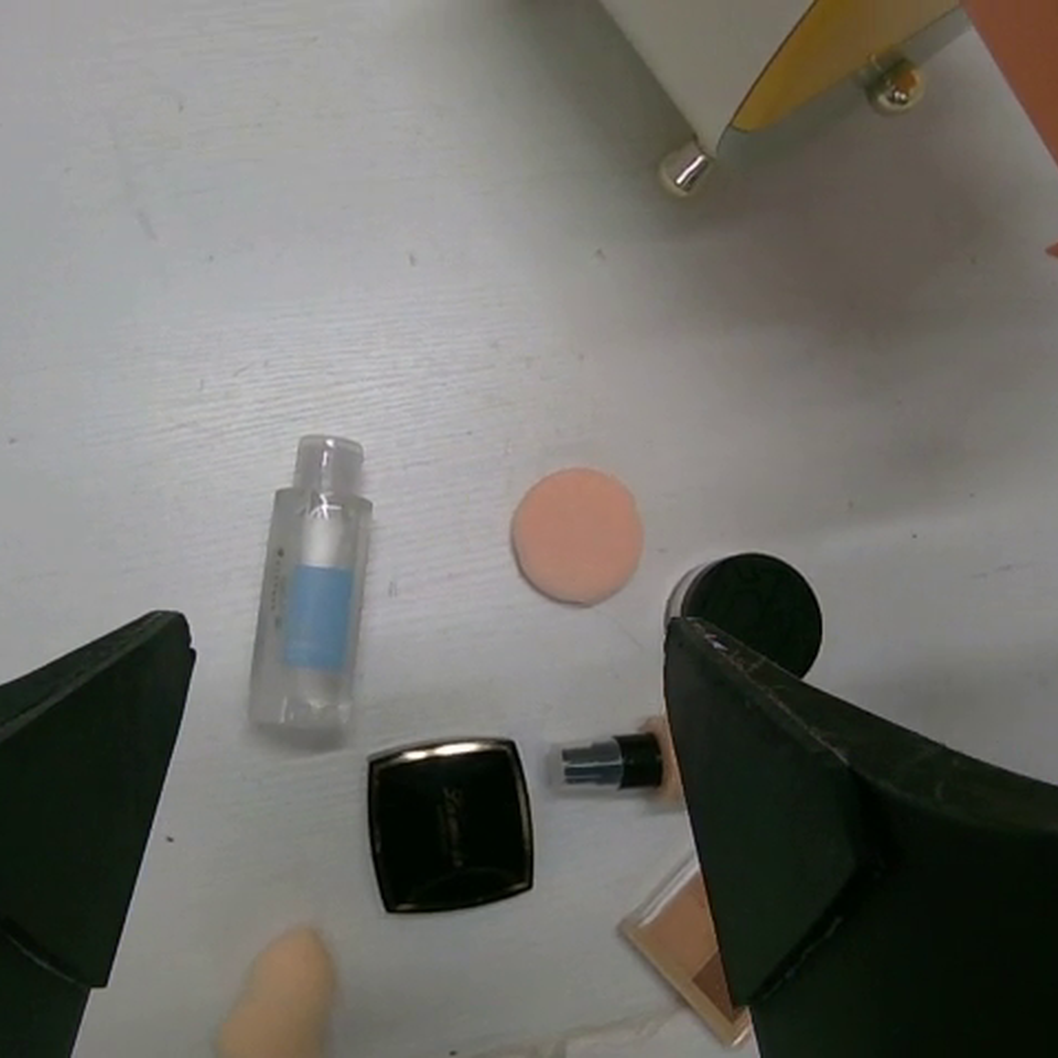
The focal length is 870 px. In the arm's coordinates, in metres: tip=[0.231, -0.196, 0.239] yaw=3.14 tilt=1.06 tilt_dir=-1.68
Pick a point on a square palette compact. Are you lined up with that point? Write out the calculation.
Square palette compact: at (448, 803)
Going straight down, the gripper lands at: (351, 658)
Offset right in the image ≈ 0.041 m
Offset up in the image ≈ -0.059 m
Image right, in the arm's axes = (cos(yaw), sin(yaw)) = (cos(3.14), sin(3.14)) = (-1.000, 0.002)
Image up, in the arm's axes = (-sin(yaw), cos(yaw)) = (-0.002, -1.000)
Move = offset right × image right + offset up × image up = 0.041 × (-1.000, 0.002) + (-0.059) × (-0.002, -1.000) = (-0.041, 0.059) m
New position = tip + move = (0.231, -0.196) + (-0.041, 0.059) = (0.190, -0.137) m
Distance to move = √((-0.041)² + 0.059²) = 0.072 m
Lined up (within 0.02 m)? 0.072 ≥ 0.02, so no
